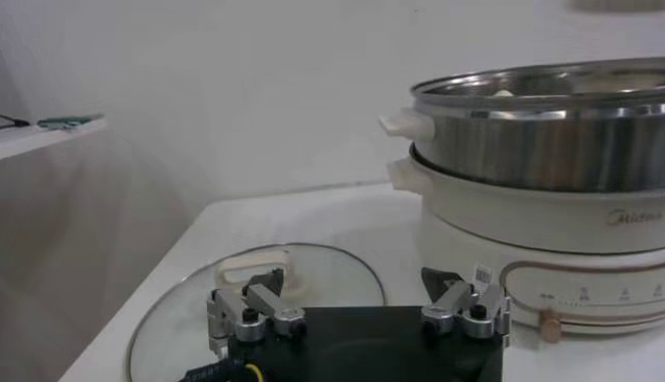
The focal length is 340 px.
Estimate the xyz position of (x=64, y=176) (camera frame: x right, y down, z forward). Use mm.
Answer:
(-580, -31, 740)

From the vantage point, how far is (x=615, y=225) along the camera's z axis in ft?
0.844

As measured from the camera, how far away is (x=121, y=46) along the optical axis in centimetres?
64.8

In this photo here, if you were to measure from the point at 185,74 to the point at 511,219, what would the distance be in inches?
24.77

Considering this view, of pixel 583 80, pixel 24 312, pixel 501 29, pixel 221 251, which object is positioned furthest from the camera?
pixel 24 312

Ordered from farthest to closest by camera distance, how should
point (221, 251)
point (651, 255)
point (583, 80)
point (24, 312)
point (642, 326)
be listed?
1. point (24, 312)
2. point (221, 251)
3. point (583, 80)
4. point (642, 326)
5. point (651, 255)

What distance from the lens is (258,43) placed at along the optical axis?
647mm

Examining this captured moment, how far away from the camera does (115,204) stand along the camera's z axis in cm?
76.5

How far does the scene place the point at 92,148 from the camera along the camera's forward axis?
719mm

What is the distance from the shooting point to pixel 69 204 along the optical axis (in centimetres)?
76.4

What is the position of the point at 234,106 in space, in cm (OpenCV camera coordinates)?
(-19.5, -16.9, 68.9)

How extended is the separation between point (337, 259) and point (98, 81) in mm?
589

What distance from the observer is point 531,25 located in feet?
2.076

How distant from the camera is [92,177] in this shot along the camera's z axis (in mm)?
742

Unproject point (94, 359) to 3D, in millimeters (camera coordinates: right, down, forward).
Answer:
(-249, 176, 357)

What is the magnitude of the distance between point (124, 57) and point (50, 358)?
0.853 metres

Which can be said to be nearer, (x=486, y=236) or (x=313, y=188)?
(x=486, y=236)

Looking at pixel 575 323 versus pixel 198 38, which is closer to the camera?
pixel 575 323

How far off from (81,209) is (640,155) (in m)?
0.947

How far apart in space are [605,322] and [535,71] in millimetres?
329

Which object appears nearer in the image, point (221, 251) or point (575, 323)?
point (575, 323)

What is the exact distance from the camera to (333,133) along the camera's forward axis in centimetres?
71.0

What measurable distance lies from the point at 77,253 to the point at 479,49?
99.0cm
